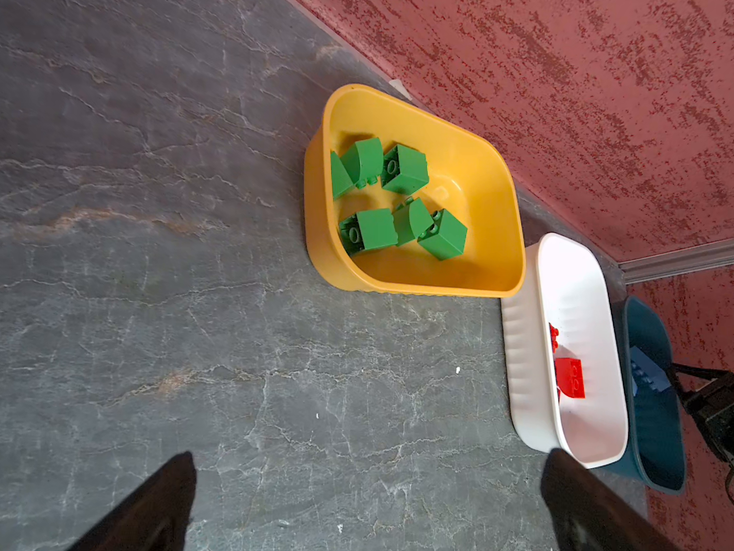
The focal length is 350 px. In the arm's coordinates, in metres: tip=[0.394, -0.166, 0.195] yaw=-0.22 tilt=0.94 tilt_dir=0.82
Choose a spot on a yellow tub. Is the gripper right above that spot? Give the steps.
Yellow tub: pixel (468, 187)
Where the gripper would land: (208, 424)
Offset right in the image ≈ 0.262 m
Offset up in the image ≈ 0.239 m
Image right, in the arm's axes = (cos(yaw), sin(yaw)) = (cos(-0.22), sin(-0.22)) = (0.976, -0.218)
Image up, in the arm's axes = (-sin(yaw), cos(yaw)) = (0.218, 0.976)
Move = offset right × image right + offset up × image up = 0.262 × (0.976, -0.218) + 0.239 × (0.218, 0.976) = (0.308, 0.176) m
Target = tip + move = (0.394, -0.166) + (0.308, 0.176) = (0.702, 0.010) m
Length of the move = √(0.308² + 0.176²) = 0.355 m
Lined up (within 0.02 m)? 0.355 ≥ 0.02, so no
